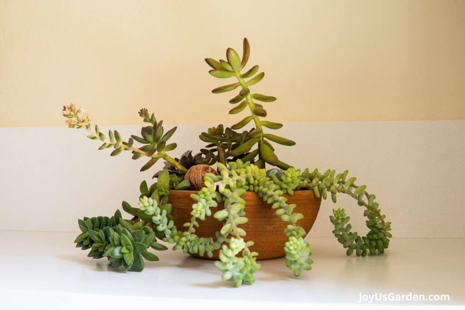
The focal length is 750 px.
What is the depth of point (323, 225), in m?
1.433
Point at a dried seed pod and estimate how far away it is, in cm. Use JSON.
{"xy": [198, 175], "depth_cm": 113.5}
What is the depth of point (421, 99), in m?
1.435
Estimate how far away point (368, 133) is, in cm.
142.7
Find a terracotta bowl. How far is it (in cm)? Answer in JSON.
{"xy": [256, 222], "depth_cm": 111.1}
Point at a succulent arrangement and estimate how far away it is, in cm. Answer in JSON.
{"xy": [220, 189], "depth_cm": 106.4}
